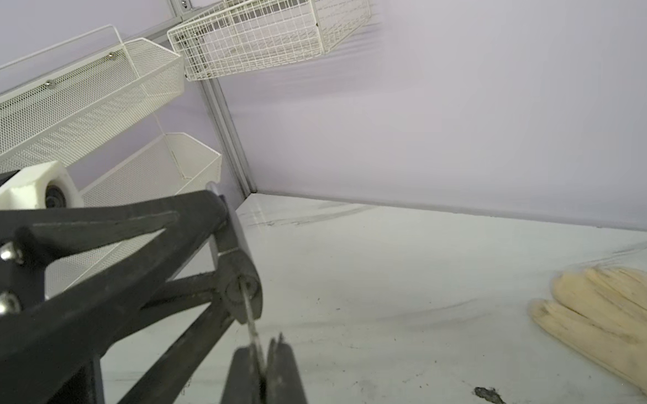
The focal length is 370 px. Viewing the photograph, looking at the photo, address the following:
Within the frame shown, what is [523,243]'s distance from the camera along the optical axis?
0.578 metres

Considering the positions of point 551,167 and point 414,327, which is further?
point 551,167

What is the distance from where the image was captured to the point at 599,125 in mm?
521

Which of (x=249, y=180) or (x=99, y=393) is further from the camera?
(x=249, y=180)

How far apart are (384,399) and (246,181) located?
0.564 meters

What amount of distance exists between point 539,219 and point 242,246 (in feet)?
2.000

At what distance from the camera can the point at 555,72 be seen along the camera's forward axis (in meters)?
0.504

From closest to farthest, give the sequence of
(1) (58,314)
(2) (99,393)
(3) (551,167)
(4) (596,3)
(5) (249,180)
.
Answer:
1. (1) (58,314)
2. (2) (99,393)
3. (4) (596,3)
4. (3) (551,167)
5. (5) (249,180)

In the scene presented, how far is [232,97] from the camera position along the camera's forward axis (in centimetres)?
77.9

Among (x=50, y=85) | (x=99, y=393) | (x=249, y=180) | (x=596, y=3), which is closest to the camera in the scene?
(x=99, y=393)

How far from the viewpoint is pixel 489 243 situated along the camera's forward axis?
23.31 inches

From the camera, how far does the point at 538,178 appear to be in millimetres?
595

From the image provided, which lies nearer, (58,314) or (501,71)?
(58,314)

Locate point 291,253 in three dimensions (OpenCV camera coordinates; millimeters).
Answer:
(-62, 81, 677)

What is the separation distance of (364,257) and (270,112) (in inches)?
13.08

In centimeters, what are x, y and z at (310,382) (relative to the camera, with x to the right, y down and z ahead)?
(-2.1, 20.1, 48.4)

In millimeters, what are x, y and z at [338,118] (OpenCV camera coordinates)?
(23, -146, 688)

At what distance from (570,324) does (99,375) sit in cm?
47.7

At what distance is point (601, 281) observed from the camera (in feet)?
1.624

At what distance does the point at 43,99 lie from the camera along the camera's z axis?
47.5 centimetres

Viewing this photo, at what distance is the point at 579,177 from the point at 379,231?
27.8 centimetres

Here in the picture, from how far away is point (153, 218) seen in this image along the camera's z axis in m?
0.117

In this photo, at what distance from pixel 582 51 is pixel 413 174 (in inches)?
11.05
